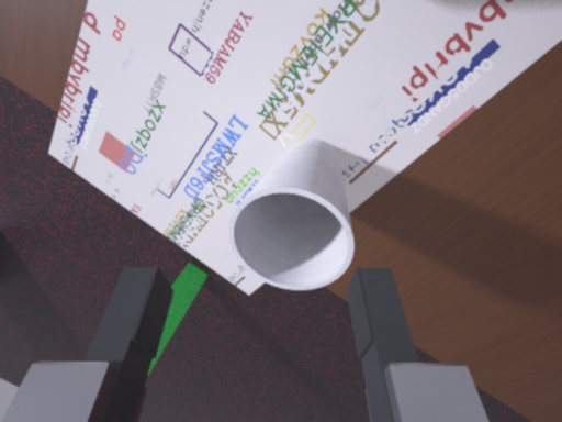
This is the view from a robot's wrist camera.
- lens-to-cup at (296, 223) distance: 213 mm
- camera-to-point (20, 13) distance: 227 mm
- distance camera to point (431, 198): 236 mm
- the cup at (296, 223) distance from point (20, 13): 275 mm
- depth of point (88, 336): 2160 mm
